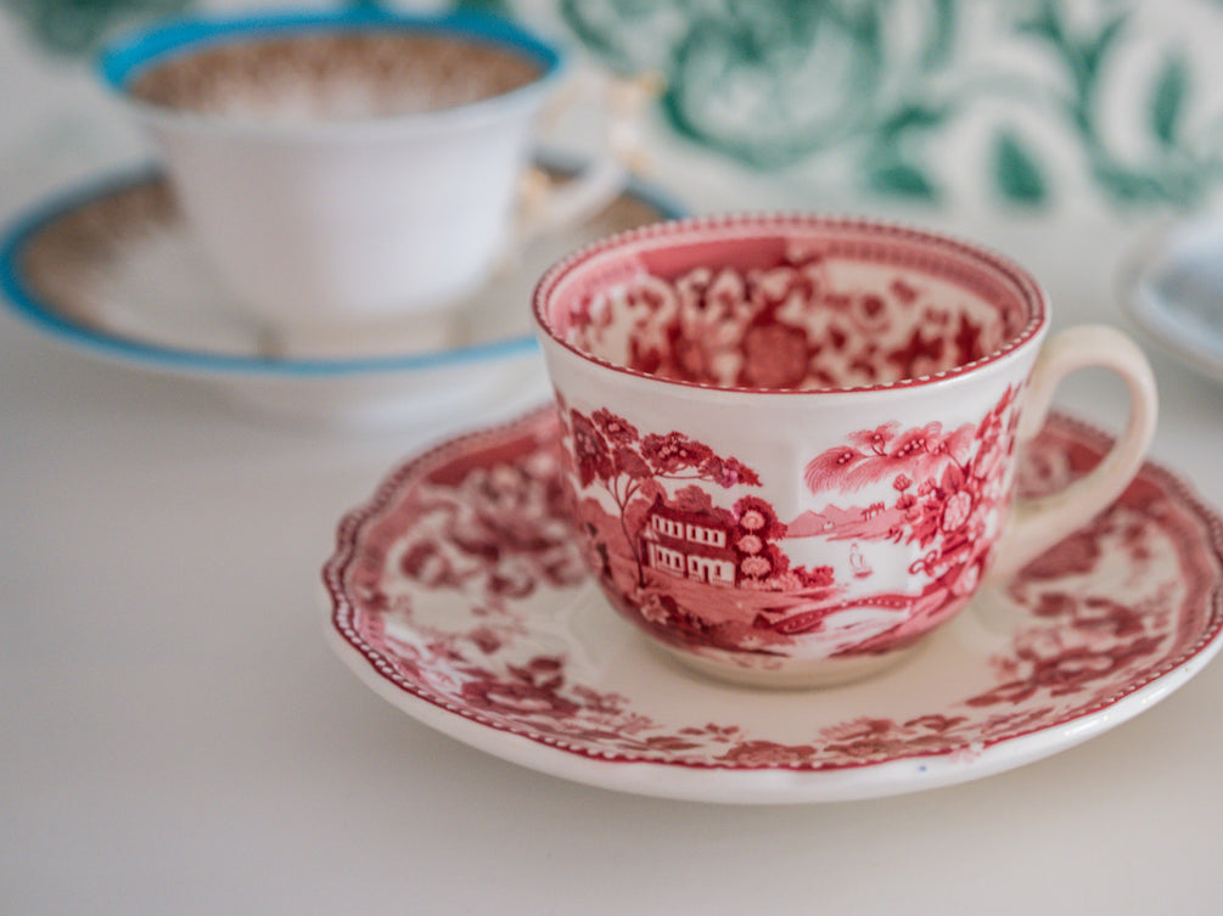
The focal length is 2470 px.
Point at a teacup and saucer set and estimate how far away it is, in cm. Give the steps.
Location: (789, 530)
Edges: (331, 558), (1204, 503)
Size in the image = √((1204 - 331)² + (558 - 503)²) = 875 px
Real size ≈ 14.1 cm
Distance from the camera = focal length · real size / size in the image = 2470 · 14.1 / 875 = 39.8 cm
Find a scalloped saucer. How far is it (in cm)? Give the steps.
Location: (668, 731)
Edges: (331, 625), (1217, 647)
Size in the image = √((1217 - 331)² + (647 - 625)²) = 886 px
Real size ≈ 14.4 cm
Distance from the camera = focal length · real size / size in the image = 2470 · 14.4 / 886 = 40.1 cm
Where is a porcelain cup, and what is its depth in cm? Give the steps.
Location: (813, 431)
Edges: (565, 425), (1145, 440)
Size in the image = √((1145 - 565)² + (440 - 425)²) = 580 px
Real size ≈ 9.2 cm
Distance from the camera = focal length · real size / size in the image = 2470 · 9.2 / 580 = 39.2 cm
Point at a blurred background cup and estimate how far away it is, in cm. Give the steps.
Location: (351, 159)
Edges: (104, 78), (604, 202)
Size in the image = √((604 - 104)² + (202 - 78)²) = 515 px
Real size ≈ 10.5 cm
Distance from the camera = focal length · real size / size in the image = 2470 · 10.5 / 515 = 50.4 cm
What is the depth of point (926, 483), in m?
0.383
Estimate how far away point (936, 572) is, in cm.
39.1
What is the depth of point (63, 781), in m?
0.384
